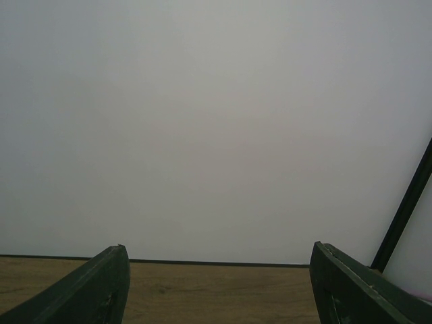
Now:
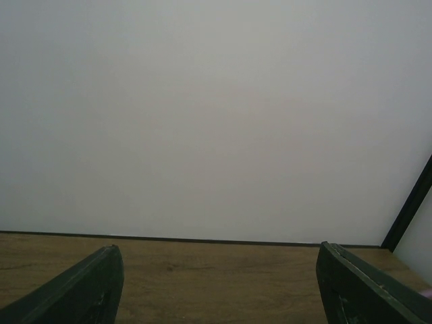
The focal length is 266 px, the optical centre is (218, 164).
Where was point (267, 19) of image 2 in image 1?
[255, 53]
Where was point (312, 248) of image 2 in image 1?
[303, 268]
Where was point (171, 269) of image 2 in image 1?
[164, 292]
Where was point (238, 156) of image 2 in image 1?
[229, 179]
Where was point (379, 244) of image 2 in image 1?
[369, 264]
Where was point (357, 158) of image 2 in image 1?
[343, 181]
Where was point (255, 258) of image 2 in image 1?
[247, 279]
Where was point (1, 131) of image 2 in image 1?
[0, 156]
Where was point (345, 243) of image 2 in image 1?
hidden
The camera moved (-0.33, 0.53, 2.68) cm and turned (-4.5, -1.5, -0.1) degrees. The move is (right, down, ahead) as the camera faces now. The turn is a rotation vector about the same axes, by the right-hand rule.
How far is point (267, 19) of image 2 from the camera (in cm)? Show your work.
Match in image 1: (255, 53)
Lens distortion: small
Corrected for the turn = (255, 53) rotated by (4.5, 1.5, 0.1) degrees = (264, 27)
Shift in y = 27 - 19 = 8 px, too small to triangulate
Depth ≈ 53.4 cm
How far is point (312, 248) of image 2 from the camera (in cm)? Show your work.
Match in image 1: (303, 268)
Lens distortion: small
Corrected for the turn = (303, 268) rotated by (4.5, 1.5, 0.1) degrees = (308, 246)
Shift in x = 308 - 312 = -4 px, too small to triangulate
Depth ≈ 77.7 cm
